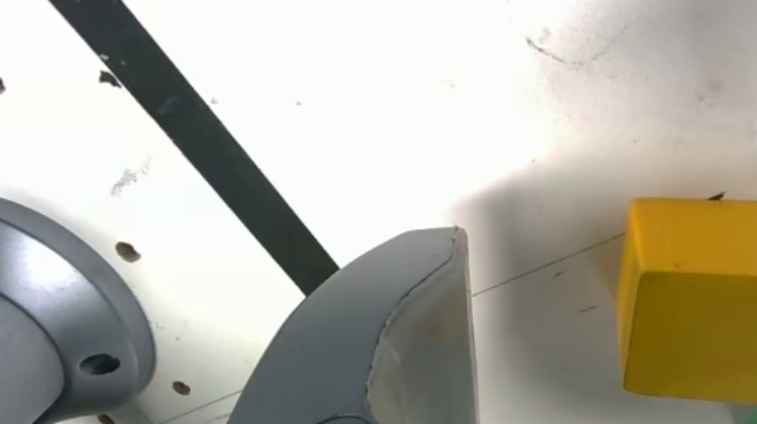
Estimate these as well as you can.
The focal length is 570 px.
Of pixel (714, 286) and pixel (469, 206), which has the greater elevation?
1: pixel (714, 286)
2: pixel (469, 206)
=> 1
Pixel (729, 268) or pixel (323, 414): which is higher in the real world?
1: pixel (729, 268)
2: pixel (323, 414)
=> 2
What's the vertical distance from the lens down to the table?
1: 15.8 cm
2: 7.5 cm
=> 1
